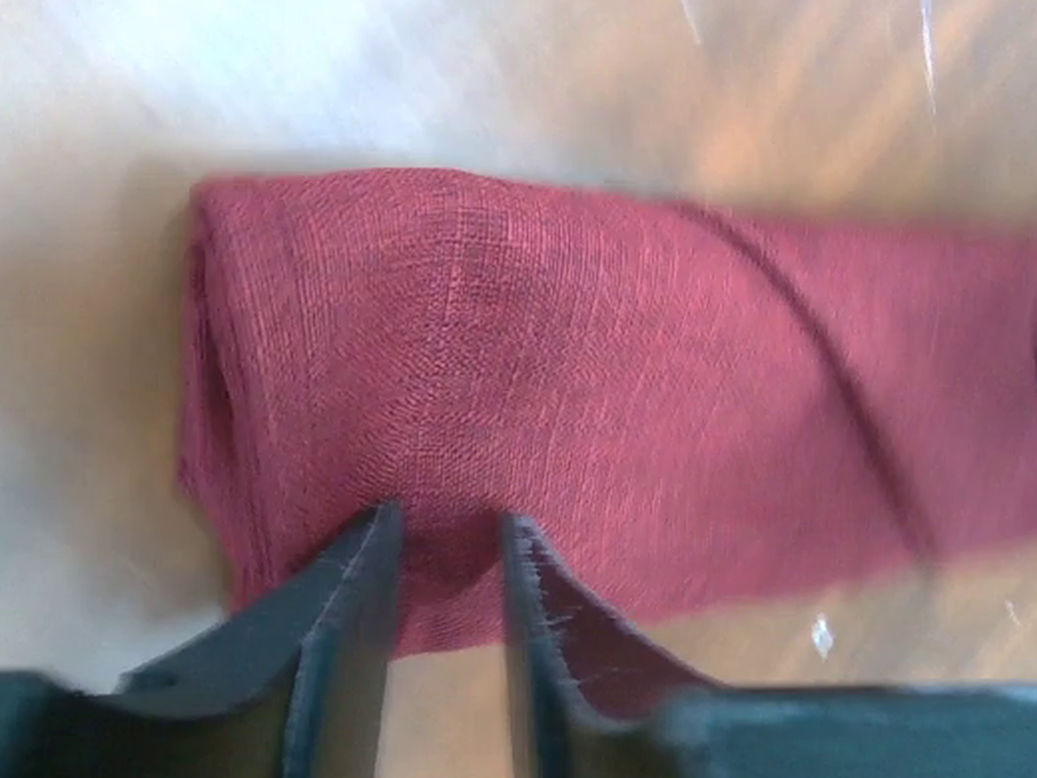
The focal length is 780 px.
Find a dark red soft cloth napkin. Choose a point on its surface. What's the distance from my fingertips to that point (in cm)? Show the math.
Where the fingertips would meet: at (446, 526), depth ≈ 14.8 cm
Dark red soft cloth napkin: at (736, 405), depth ≈ 16.9 cm
Forward = object depth − fingertip depth = 16.9 − 14.8 = 2.1 cm
Right of the fingertips ≈ 6.2 cm
Down from the fingertips ≈ -2.3 cm
Total distance = √(forward² + right² + down²) = √(2.1² + 6.2² + (-2.3)²) = 6.9 cm
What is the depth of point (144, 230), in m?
0.126
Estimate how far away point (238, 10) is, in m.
0.123
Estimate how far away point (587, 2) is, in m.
0.145
